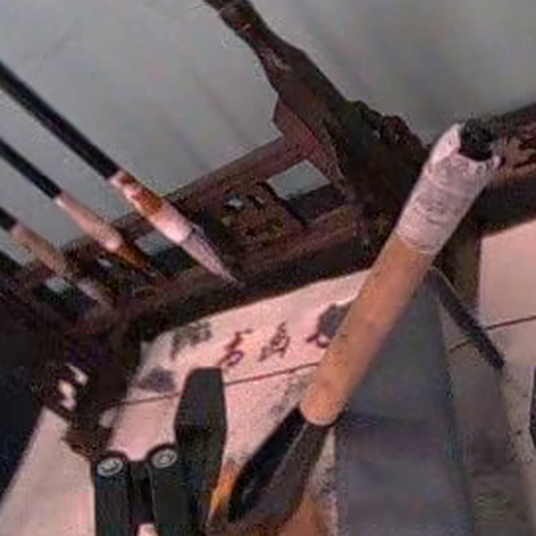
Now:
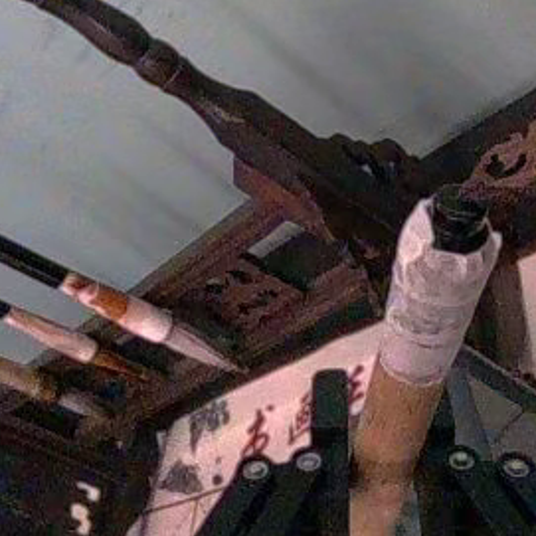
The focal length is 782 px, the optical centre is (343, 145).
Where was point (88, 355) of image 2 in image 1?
[115, 245]
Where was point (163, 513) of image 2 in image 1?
[137, 406]
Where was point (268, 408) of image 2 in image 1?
[246, 331]
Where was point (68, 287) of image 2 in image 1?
[117, 181]
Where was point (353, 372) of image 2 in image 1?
[326, 309]
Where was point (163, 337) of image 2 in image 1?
[182, 239]
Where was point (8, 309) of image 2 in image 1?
[59, 192]
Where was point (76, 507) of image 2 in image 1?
[63, 384]
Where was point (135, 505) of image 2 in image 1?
[114, 394]
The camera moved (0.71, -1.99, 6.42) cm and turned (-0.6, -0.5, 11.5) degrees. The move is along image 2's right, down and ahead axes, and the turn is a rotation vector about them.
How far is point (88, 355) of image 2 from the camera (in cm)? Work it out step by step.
In image 1: (115, 245)
Lens distortion: small
Without the rotation = (115, 245) rotated by (0.6, 0.5, -11.5) degrees = (146, 279)
Shift in y = 279 - 355 = -76 px
Pixels from centre = 279 - 145 = 134 px
Depth = (focal length · move down - pixels from centre · move ahead) / shift = (782 · (-1.99) - 134 · 6.42) / (-76) = (-1556.18 - 860.28) / (-76) = -2416.46 / (-76) = 31.8 cm
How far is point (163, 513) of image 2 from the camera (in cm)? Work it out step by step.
In image 1: (137, 406)
Lens distortion: small
Without the rotation = (137, 406) rotated by (0.6, 0.5, -11.5) degrees = (200, 431)
Shift in y = 431 - 513 = -82 px
Pixels from centre = 431 - 145 = 286 px
Depth = (focal length · move down - pixels from centre · move ahead) / shift = (782 · (-1.99) - 286 · 6.42) / (-82) = (-1556.18 - 1836.12) / (-82) = -3392.3 / (-82) = 41.4 cm
